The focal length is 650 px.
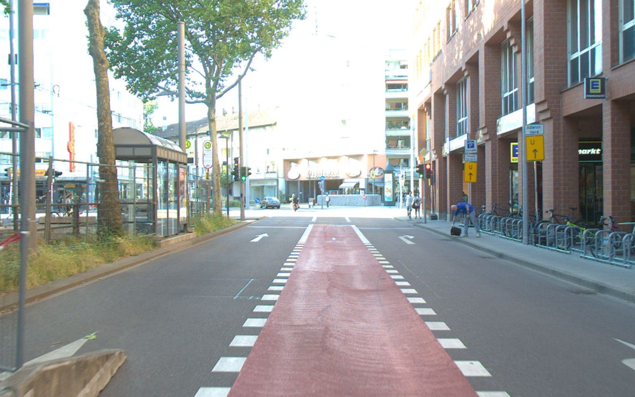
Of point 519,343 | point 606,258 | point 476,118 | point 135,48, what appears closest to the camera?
point 519,343

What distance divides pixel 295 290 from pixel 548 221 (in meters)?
11.0

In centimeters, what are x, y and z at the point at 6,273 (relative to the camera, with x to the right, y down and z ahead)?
(-456, 106, 975)

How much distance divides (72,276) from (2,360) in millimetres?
5585

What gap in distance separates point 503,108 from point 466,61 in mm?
4535

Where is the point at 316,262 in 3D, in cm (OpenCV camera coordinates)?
(-1, 142, 1499)

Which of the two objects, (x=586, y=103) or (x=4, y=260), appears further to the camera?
(x=586, y=103)

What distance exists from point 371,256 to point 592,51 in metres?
8.32

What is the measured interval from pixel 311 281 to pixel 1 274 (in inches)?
197

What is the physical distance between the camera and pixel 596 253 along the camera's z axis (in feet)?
48.4

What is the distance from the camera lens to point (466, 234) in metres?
23.9

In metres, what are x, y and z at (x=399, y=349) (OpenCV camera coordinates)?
(0.83, 1.46, 6.57)

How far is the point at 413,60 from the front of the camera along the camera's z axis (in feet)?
164

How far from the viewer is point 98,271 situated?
12.2 m

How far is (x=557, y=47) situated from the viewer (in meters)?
19.4

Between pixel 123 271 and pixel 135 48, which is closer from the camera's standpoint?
pixel 123 271

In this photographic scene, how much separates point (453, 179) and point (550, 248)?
18.7 metres

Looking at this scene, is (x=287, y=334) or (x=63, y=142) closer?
(x=287, y=334)

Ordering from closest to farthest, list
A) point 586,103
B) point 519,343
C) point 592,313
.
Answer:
point 519,343 → point 592,313 → point 586,103

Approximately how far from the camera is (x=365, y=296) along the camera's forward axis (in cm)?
1002

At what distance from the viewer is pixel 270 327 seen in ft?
25.1

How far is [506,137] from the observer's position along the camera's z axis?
26.3 m

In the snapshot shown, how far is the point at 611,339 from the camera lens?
7041 millimetres
